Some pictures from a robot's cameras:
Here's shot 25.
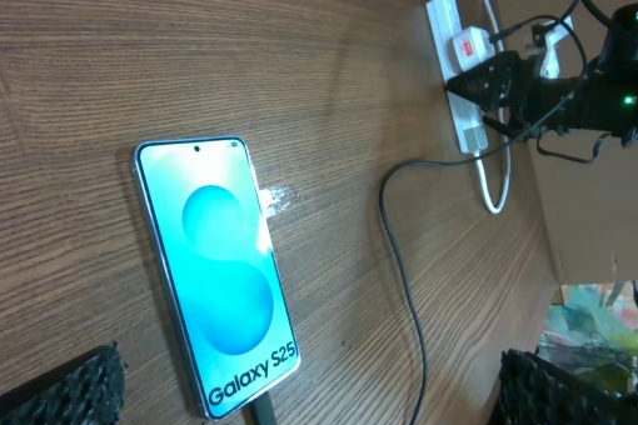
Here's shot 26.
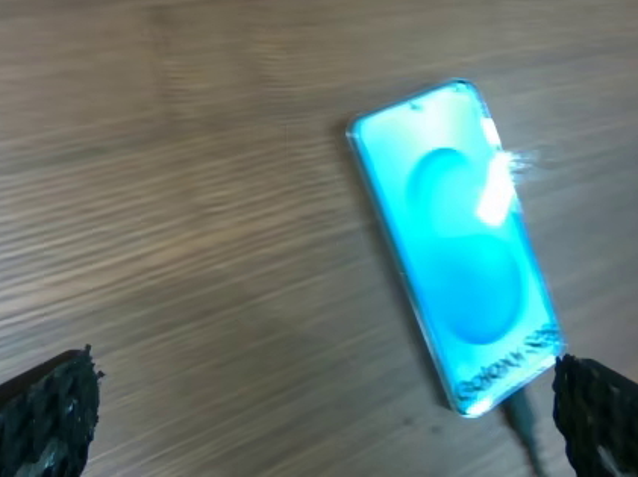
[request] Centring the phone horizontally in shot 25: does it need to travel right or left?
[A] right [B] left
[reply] [A]
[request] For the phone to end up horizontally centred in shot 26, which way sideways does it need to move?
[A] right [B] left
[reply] [B]
